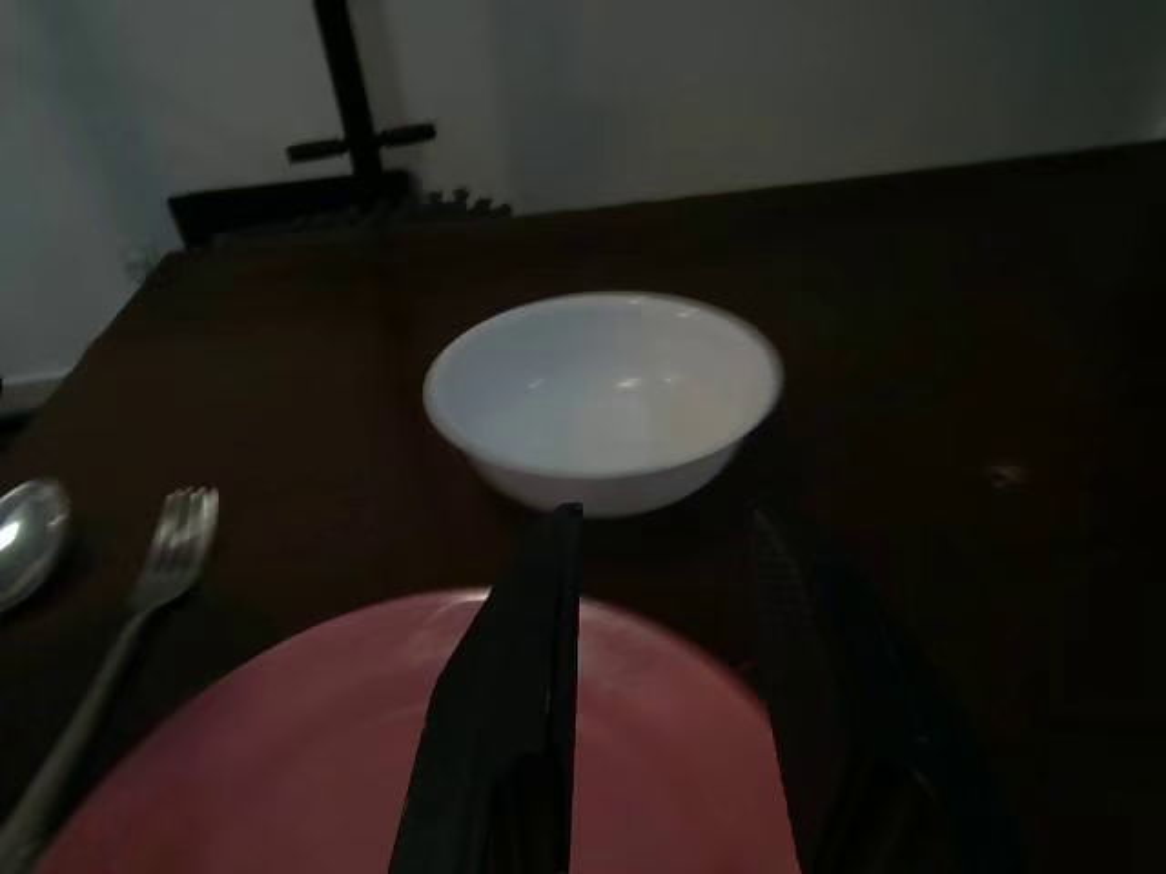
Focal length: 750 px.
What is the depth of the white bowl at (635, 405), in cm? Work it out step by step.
True span ≈ 15.9 cm
Opposite edges: (425, 405), (773, 405)
Apparent span = 773 - 425 = 348 px
Distance = focal length × true span / apparent span = 750 × 15.9 / 348 = 34.3 cm
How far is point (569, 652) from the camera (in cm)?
7.6
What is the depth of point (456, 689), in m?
0.07
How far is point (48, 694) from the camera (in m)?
0.28
